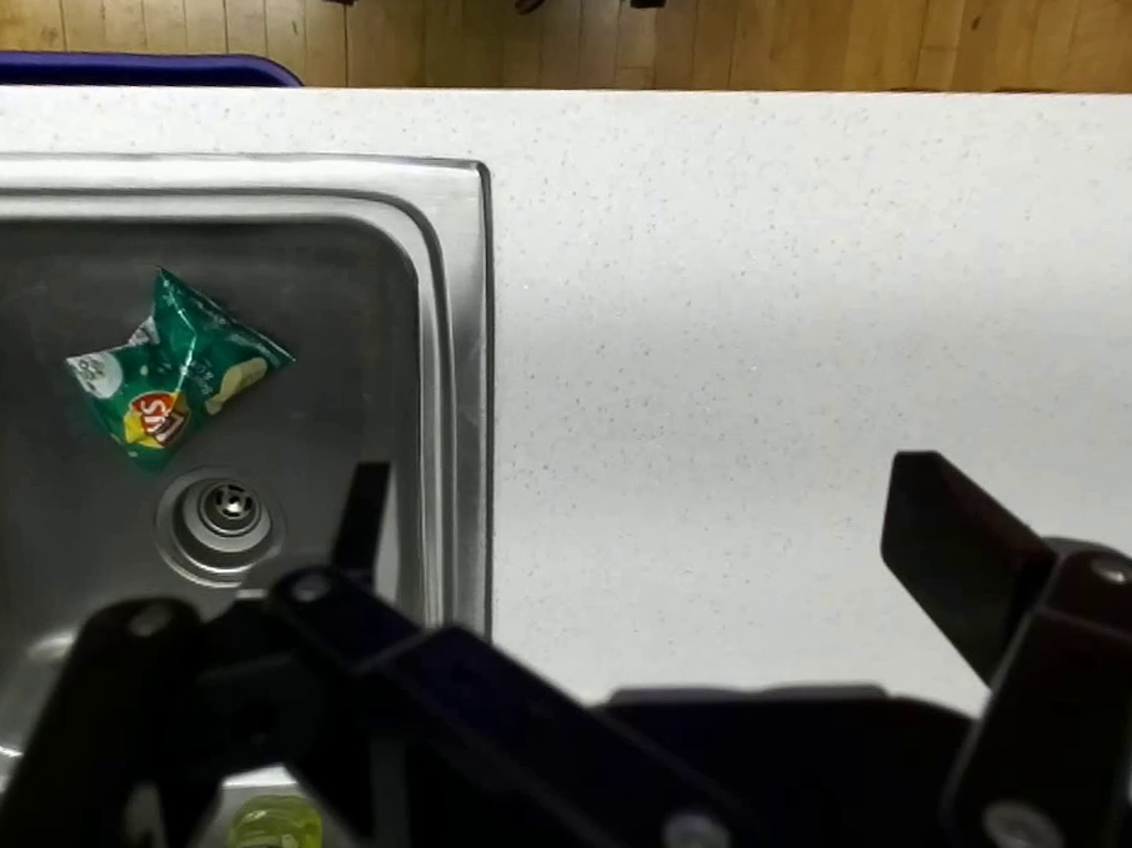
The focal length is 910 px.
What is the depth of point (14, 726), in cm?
74.1
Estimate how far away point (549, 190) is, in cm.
58.4
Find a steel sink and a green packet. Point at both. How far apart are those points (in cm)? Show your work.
Steel sink: at (462, 324), depth ≈ 60.8 cm
Green packet: at (174, 372), depth ≈ 68.5 cm
Difference across the image ≈ 22.0 cm
Depth difference = 68.5 - 60.8 = 7.7 cm
Straight-line distance = sqrt(difference across the image^2 + depth difference^2) = sqrt(22.0^2 + 7.7^2) = 23.3 cm
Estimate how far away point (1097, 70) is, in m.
1.411
